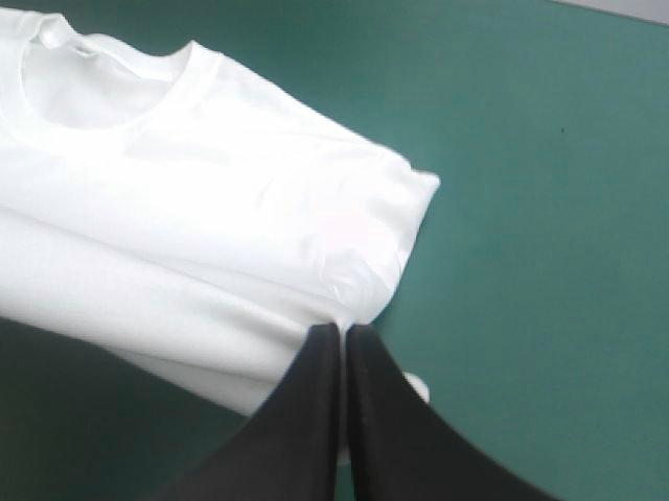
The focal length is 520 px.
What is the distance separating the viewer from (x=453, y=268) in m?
0.348

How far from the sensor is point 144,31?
0.453 m

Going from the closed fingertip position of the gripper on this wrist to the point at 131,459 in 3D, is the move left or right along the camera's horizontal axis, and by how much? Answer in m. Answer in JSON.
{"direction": "left", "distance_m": 0.114}

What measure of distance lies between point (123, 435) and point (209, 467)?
0.266 meters

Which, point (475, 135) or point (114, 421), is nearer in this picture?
point (114, 421)

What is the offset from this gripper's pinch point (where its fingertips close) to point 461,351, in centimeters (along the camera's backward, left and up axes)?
(-19.9, -7.8, -4.5)

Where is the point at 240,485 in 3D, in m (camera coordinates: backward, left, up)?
(-0.061, 0.011, -0.031)

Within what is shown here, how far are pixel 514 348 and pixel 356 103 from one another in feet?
0.722

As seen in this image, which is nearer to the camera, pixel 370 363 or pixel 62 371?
pixel 370 363

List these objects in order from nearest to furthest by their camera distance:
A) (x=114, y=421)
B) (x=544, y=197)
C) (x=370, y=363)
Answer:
(x=370, y=363), (x=114, y=421), (x=544, y=197)

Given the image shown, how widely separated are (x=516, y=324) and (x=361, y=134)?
0.180 metres

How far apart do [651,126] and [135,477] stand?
43.7 cm

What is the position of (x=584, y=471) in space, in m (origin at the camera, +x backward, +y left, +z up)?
(-0.289, -0.140, -0.136)

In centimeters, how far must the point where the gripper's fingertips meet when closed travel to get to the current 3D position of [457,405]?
21.0

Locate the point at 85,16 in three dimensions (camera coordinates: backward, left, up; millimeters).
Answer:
(-462, 220, 187)

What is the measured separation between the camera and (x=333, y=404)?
94mm

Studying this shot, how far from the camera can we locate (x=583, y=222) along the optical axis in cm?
36.7

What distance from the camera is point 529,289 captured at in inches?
13.44

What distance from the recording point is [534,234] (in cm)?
36.2

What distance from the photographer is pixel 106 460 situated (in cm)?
29.0

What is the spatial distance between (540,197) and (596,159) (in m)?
0.060

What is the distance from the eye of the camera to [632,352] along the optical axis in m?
0.322

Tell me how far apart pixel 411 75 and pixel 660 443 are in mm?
310

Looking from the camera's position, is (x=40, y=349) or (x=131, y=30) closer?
(x=40, y=349)

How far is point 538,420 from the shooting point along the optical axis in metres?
0.302

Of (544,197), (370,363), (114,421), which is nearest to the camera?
(370,363)

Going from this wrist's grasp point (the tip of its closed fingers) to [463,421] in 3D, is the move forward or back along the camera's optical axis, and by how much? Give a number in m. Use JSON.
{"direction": "forward", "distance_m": 0.179}
